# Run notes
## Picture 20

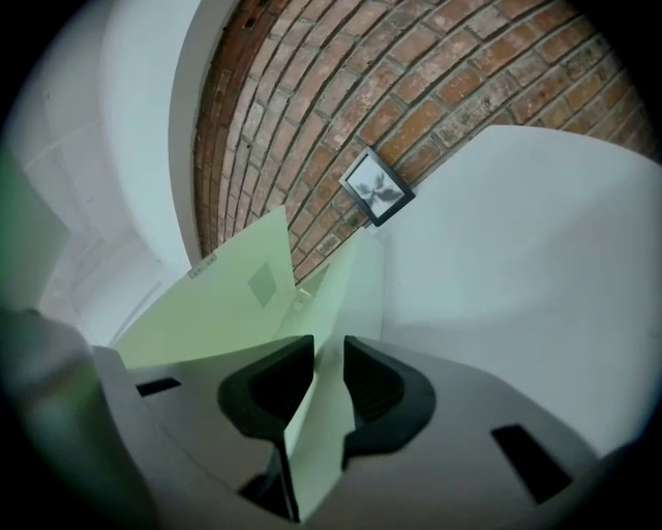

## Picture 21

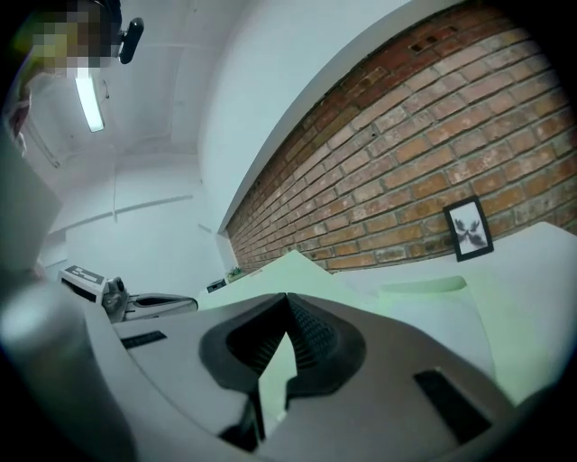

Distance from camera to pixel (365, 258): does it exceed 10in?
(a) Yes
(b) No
a
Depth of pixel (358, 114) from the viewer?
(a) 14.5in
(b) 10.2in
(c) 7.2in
a
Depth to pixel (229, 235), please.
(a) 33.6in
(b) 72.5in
b
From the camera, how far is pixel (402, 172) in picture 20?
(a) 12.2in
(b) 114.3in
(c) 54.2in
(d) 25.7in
a
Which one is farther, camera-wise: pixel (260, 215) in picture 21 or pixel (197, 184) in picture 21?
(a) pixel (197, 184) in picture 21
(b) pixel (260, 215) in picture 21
a
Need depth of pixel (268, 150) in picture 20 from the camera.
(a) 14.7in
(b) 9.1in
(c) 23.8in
a
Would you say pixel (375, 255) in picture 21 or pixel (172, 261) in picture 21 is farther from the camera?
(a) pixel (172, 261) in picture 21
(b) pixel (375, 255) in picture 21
a
